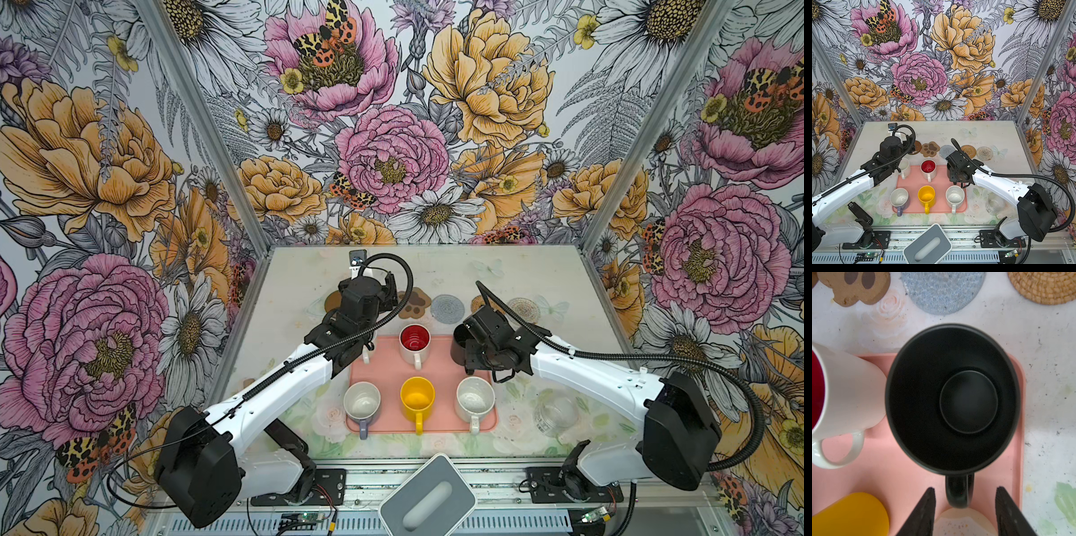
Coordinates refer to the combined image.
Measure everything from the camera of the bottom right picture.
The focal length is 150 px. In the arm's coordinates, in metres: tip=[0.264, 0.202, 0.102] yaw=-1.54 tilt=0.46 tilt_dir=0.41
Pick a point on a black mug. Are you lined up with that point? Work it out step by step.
Black mug: pixel (952, 397)
Where the gripper would land: (966, 487)
Gap right in the image ≈ -0.028 m
Gap up in the image ≈ 0.061 m
Image right, in the arm's axes = (cos(yaw), sin(yaw)) = (cos(-1.54), sin(-1.54)) = (0.031, -1.000)
Image up, in the arm's axes = (-sin(yaw), cos(yaw)) = (1.000, 0.031)
Move = gap right × image right + gap up × image up = -0.028 × (0.031, -1.000) + 0.061 × (1.000, 0.031) = (0.060, 0.030) m
Target = tip + move = (0.264, 0.202) + (0.060, 0.030) = (0.324, 0.232) m
Distance to move = √(0.060² + 0.030²) = 0.067 m
Lined up (within 0.02 m)? 0.067 ≥ 0.02, so no
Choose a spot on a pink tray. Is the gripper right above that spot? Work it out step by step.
Pink tray: pixel (898, 477)
Where the gripper would land: (966, 487)
Gap right in the image ≈ -0.102 m
Gap up in the image ≈ -0.036 m, after correcting for the viewing angle (in raw pixels, the point is above the landing spot)
Image right, in the arm's axes = (cos(yaw), sin(yaw)) = (cos(-1.54), sin(-1.54)) = (0.031, -1.000)
Image up, in the arm's axes = (-sin(yaw), cos(yaw)) = (1.000, 0.031)
Move = gap right × image right + gap up × image up = -0.102 × (0.031, -1.000) + (-0.036) × (1.000, 0.031) = (-0.039, 0.101) m
Target = tip + move = (0.264, 0.202) + (-0.039, 0.101) = (0.225, 0.303) m
Distance to move = √((-0.039)² + 0.101²) = 0.108 m
Lined up (within 0.02 m)? 0.108 ≥ 0.02, so no
